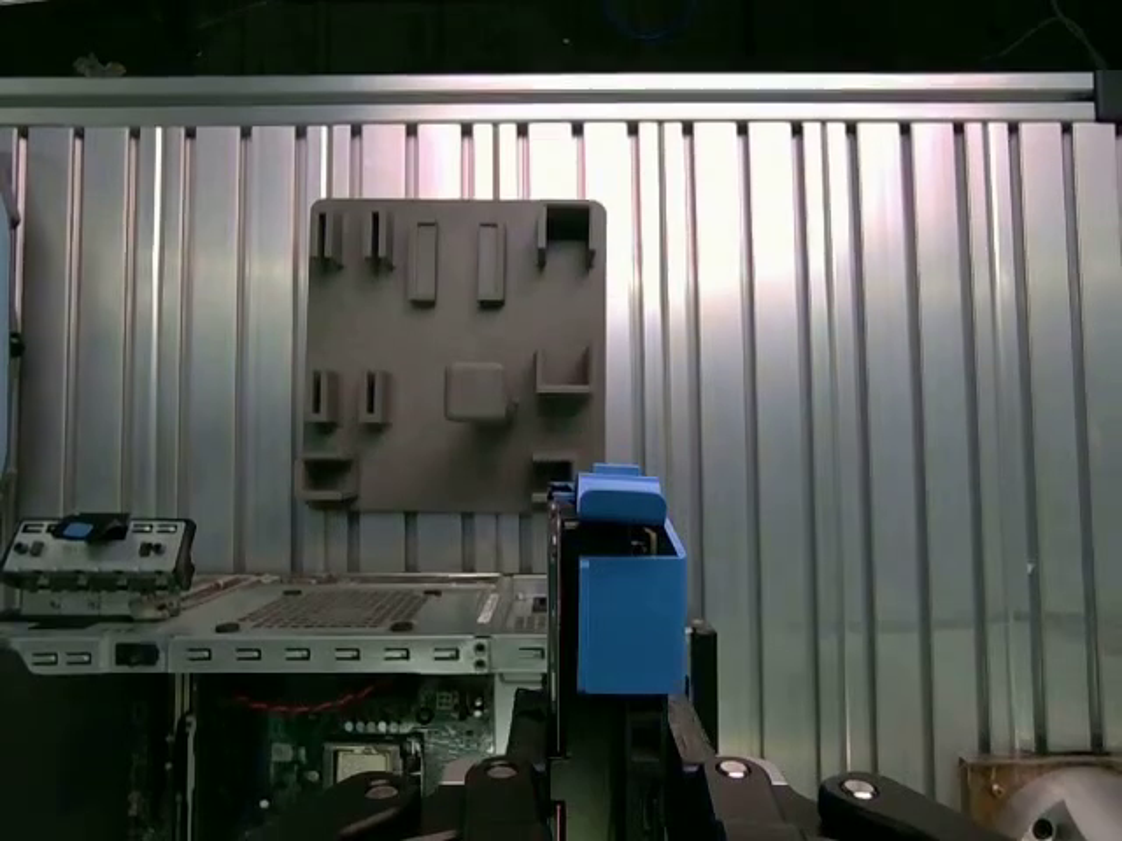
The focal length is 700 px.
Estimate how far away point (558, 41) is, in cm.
131.2
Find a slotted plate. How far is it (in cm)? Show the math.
Pixel: (337, 608)
Endpoints: (256, 609), (418, 609)
Size in the image = 418 - 256 = 162 px
Physical size ≈ 8.4 cm
Distance from the camera = focal length · physical size / size in the image = 700 · 8.4 / 162 = 36.3 cm
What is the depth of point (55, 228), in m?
0.485
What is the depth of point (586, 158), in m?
0.495
